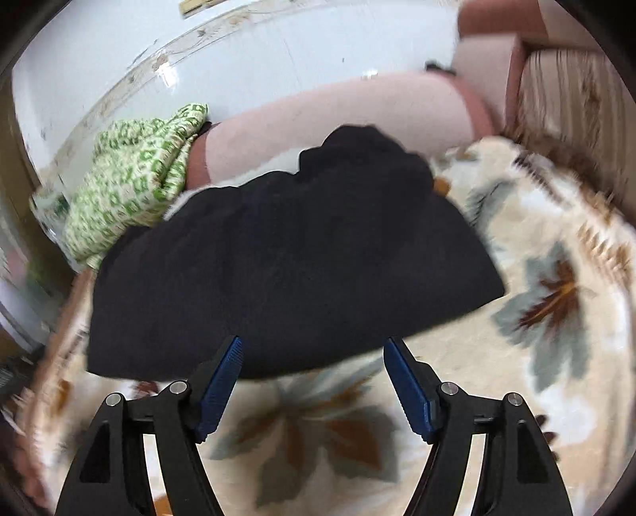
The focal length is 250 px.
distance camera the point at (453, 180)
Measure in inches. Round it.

14

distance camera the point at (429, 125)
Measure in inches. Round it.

17

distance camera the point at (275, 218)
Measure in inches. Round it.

8

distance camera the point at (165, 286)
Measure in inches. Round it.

7

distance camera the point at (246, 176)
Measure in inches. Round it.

15

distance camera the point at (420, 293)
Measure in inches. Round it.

6

